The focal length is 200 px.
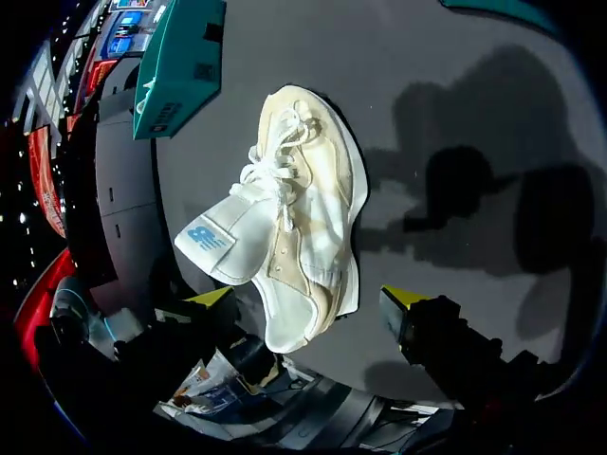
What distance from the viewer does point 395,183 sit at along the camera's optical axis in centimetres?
18.6

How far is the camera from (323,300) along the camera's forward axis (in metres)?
0.178

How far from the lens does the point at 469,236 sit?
14.9cm

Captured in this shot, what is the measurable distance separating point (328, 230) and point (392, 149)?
0.339 feet

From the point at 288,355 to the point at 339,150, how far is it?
0.469 metres

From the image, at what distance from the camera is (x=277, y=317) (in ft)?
0.685

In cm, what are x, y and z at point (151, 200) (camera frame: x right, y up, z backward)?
(-183.3, 21.9, -186.7)

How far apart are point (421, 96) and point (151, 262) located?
8.866 feet

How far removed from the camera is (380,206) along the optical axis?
0.202 meters

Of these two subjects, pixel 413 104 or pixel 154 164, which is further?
pixel 154 164

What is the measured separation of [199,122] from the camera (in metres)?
0.387

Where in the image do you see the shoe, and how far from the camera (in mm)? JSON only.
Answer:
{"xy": [302, 221], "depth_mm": 166}

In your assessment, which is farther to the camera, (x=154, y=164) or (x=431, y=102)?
(x=154, y=164)

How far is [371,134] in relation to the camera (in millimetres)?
187

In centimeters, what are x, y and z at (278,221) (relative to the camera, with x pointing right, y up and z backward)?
(-2.1, -0.2, -15.5)

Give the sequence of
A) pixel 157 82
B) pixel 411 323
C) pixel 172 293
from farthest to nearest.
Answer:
pixel 172 293 > pixel 157 82 > pixel 411 323

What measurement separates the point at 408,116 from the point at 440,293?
191mm

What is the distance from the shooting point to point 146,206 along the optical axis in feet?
5.970
